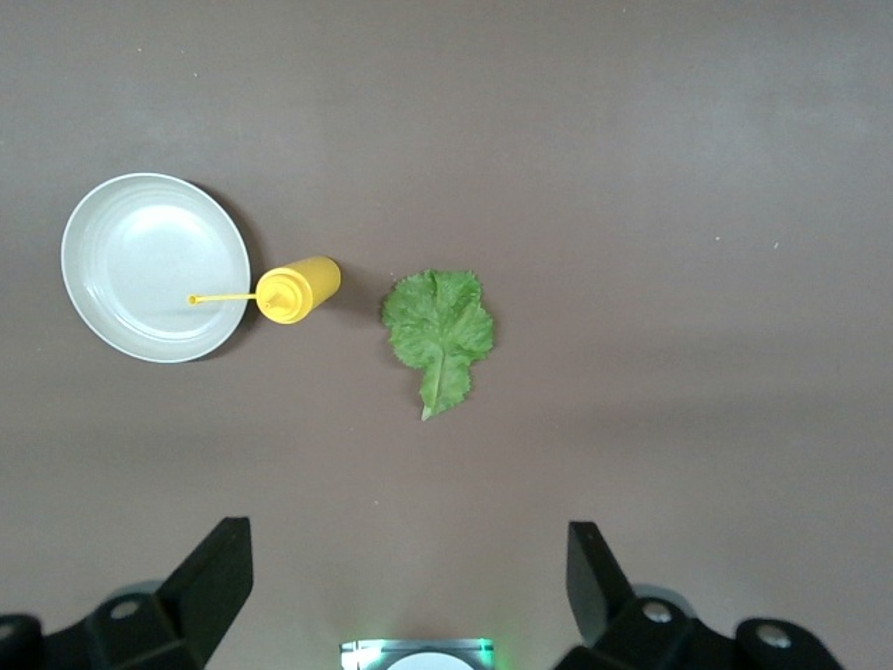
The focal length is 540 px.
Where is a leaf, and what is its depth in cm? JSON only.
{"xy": [438, 324], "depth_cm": 58.2}
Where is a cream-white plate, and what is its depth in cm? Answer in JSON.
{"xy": [149, 240], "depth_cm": 57.3}
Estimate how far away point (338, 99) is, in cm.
54.7
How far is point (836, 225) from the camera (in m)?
0.57
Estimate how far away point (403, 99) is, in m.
0.55
